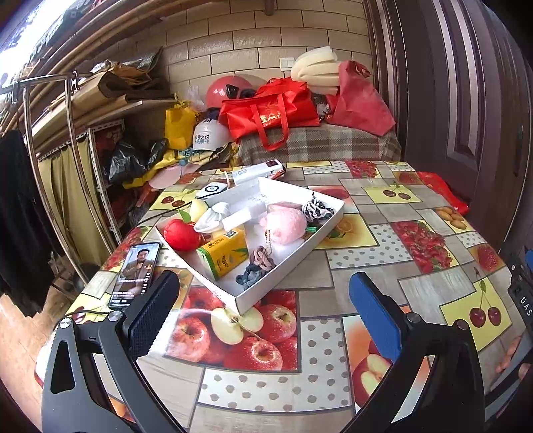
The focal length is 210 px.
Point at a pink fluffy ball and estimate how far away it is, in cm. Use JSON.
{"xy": [286, 226], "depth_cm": 30.2}
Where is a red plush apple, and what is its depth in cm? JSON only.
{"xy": [180, 235], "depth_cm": 31.6}
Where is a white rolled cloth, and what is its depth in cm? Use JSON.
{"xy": [212, 216], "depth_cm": 33.1}
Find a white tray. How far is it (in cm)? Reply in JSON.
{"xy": [328, 222], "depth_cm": 33.8}
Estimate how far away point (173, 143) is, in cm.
91.2
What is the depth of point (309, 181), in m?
0.60
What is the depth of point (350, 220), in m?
0.41
